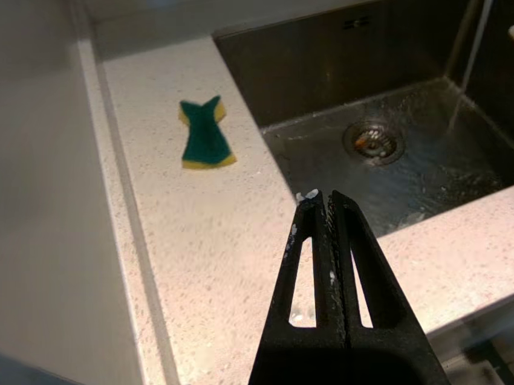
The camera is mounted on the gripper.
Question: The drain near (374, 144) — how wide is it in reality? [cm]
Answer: 11.6 centimetres.

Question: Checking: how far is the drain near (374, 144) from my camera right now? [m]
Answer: 0.753 metres.

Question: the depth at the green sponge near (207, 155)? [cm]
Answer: 43.8 centimetres.

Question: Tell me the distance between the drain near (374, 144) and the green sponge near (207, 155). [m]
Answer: 0.409 metres.

